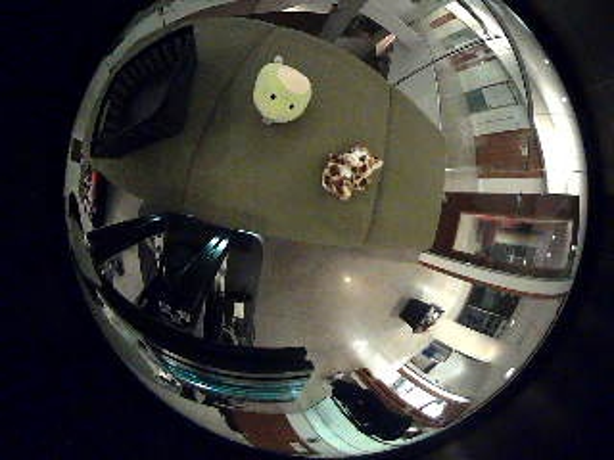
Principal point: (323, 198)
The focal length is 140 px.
Input: Looking at this photo, is the surface at (317,123) farther from the camera than the olive-grey table at (240,173)? Answer in JSON.
Output: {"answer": true}
Input: How much farther than the surface at (417,129) is the surface at (440,115) from the camera in centimeters? Answer in JSON.
Output: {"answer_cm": 108.6}
Input: Say the depth of the round pale-green plush toy at (283,92). (in centimeters) Answer in JSON.
Output: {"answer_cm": 23.8}
Input: Work out which of the brown-and-white spotted giraffe plush at (352,171) and the shiny light floor at (363,307) is closer to the camera. Answer in JSON.
Output: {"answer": "brown-and-white spotted giraffe plush"}
